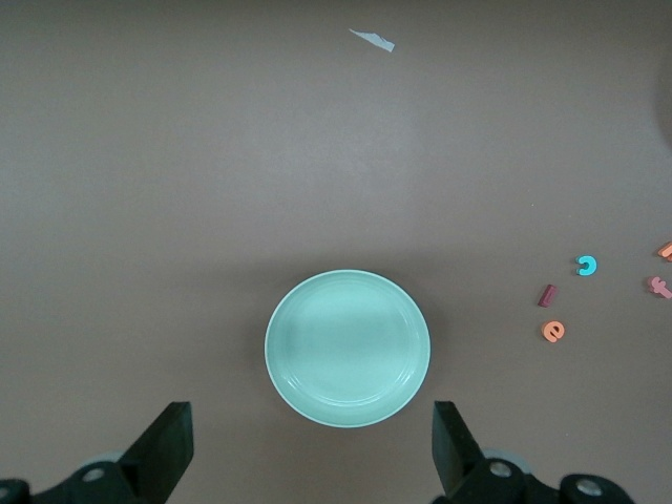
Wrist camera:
Prompt: The green plate at (349, 335): how wide?
Response: 19.5cm.

